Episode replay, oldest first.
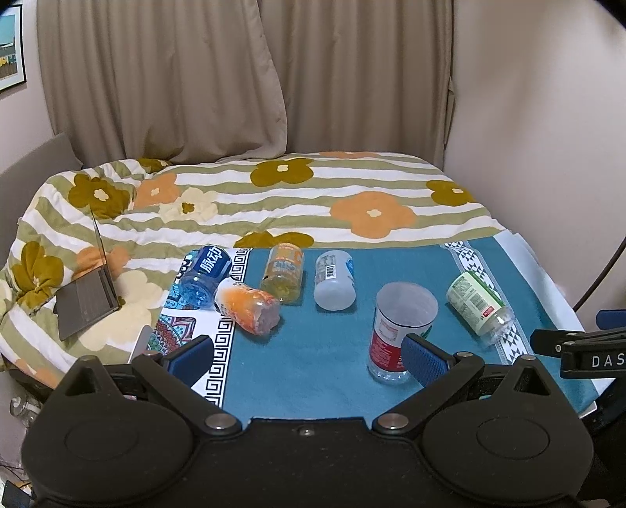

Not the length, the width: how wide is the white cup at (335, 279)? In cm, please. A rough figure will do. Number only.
5
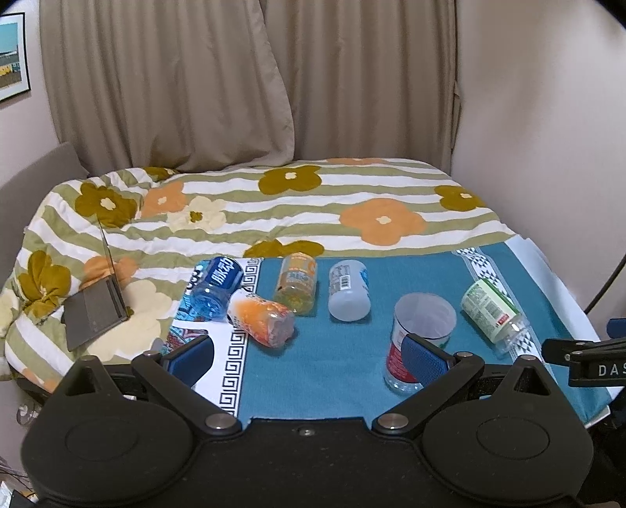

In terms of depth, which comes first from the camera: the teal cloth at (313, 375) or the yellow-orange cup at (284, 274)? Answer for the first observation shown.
teal cloth
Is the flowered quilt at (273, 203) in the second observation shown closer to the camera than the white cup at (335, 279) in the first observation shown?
No
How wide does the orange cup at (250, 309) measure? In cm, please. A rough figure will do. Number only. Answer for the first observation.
5
